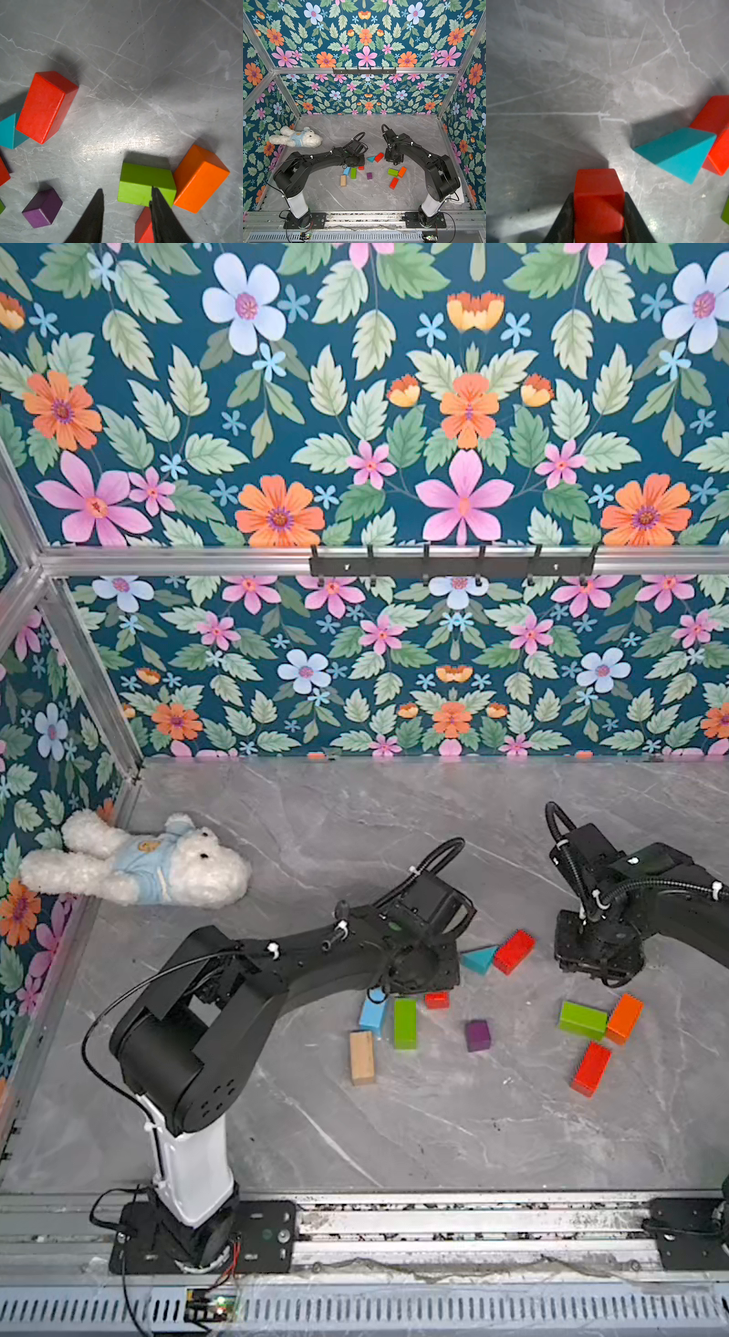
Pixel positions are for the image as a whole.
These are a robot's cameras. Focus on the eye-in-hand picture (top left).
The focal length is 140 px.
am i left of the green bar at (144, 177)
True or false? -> true
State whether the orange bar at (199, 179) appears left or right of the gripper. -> right
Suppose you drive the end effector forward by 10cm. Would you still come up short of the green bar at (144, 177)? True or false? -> false
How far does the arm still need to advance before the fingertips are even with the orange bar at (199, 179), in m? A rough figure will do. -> 0.04m
